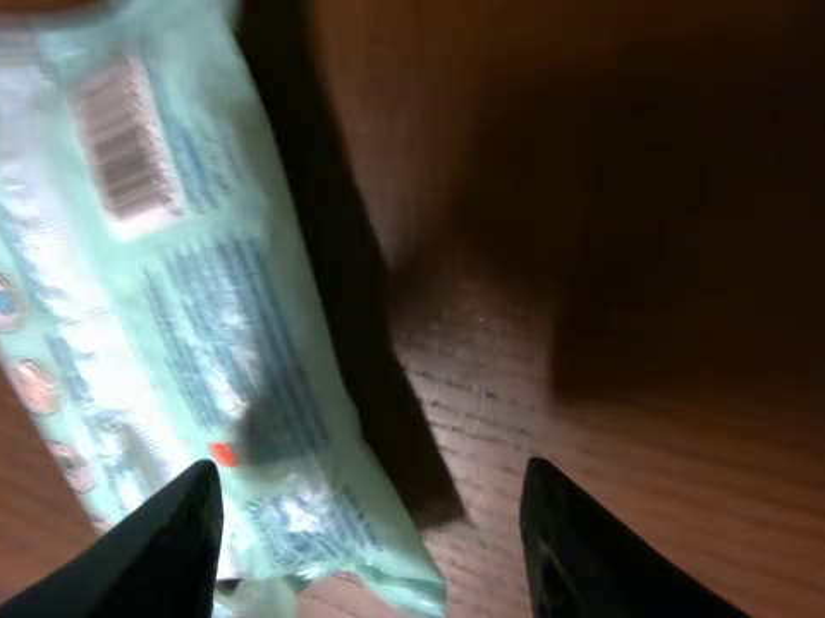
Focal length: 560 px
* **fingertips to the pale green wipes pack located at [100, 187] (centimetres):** 7
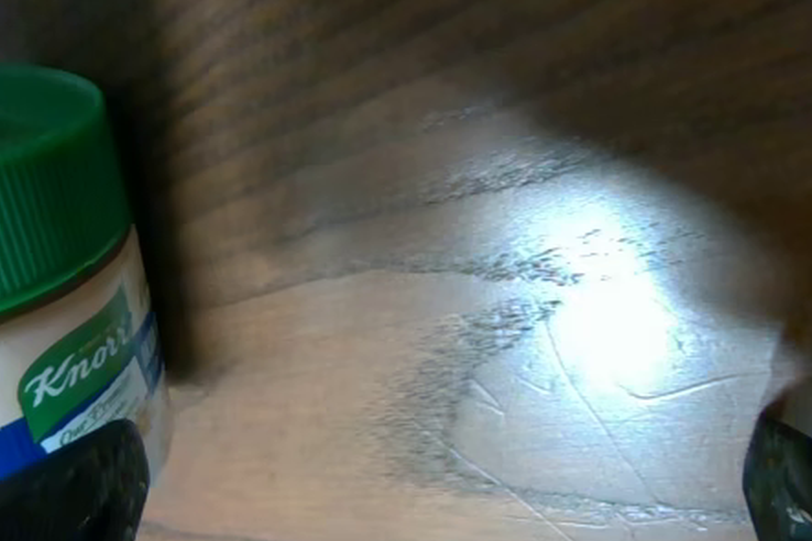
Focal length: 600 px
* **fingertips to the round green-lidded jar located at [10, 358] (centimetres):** 7
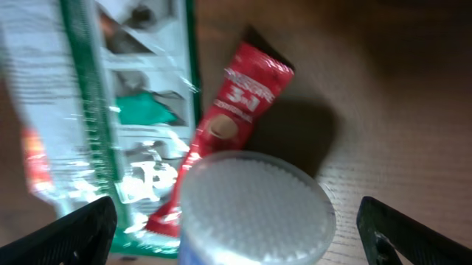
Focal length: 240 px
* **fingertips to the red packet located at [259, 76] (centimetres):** 8
